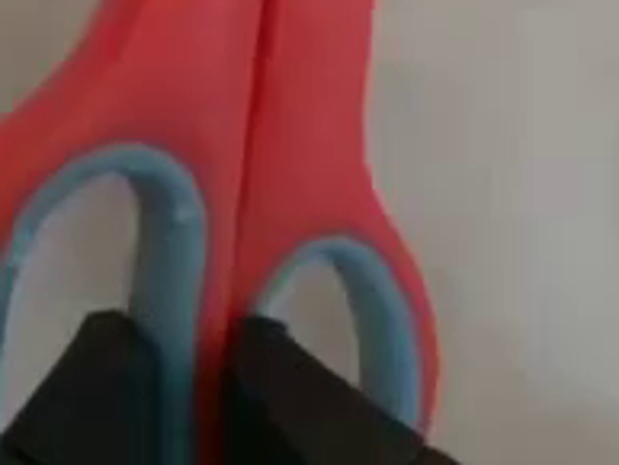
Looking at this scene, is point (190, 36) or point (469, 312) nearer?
point (190, 36)

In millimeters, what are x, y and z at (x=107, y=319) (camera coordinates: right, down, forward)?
(-20, 9, 101)

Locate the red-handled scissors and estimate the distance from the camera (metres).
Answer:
(274,17), 0.093 metres

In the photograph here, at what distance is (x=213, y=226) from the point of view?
91 mm

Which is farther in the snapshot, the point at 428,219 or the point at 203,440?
the point at 428,219

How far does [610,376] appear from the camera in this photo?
169 millimetres

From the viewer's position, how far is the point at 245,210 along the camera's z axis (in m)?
0.095

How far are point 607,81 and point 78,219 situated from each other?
2.85 inches

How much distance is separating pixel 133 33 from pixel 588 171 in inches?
3.42

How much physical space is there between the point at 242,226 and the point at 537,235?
7.0 cm

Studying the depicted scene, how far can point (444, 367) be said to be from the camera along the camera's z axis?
159mm

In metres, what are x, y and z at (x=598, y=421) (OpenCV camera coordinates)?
(0.042, 0.028, 0.172)

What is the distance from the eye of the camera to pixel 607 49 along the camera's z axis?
146mm

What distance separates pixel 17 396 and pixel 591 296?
0.274ft

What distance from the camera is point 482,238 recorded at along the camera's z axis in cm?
15.2

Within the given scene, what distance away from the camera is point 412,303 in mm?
115

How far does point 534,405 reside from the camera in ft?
0.548
